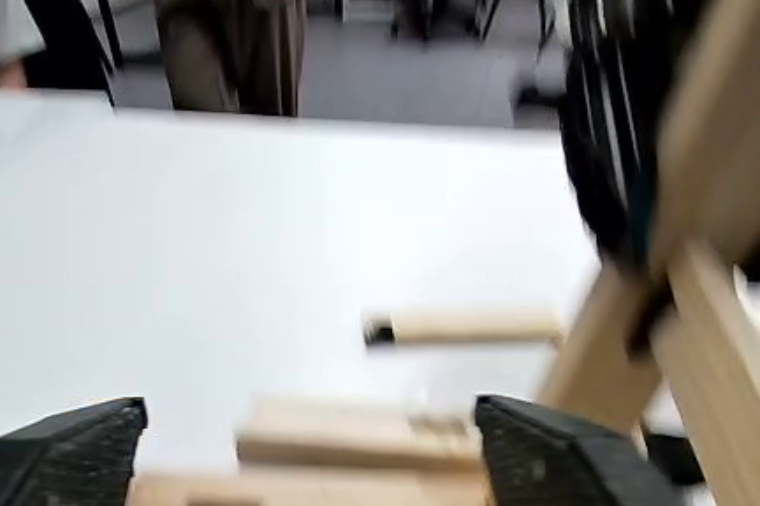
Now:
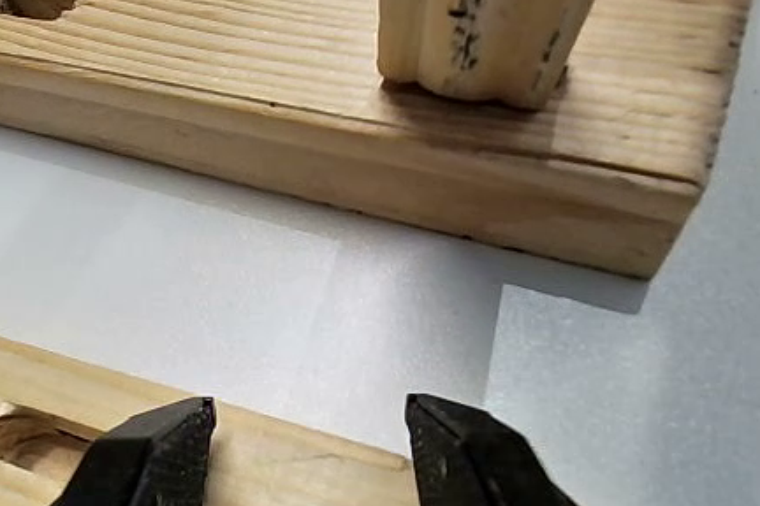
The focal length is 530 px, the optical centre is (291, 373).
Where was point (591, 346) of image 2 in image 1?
out of view
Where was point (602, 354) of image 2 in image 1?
out of view
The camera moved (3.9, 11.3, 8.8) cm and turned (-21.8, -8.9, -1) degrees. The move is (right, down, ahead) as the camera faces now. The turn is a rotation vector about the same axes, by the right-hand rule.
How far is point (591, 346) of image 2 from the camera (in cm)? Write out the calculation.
Match in image 1: out of view, so can't triangulate
Estimated depth ≈ 11.8 cm
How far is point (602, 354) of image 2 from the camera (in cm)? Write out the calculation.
Match in image 1: out of view, so can't triangulate
Estimated depth ≈ 11.7 cm
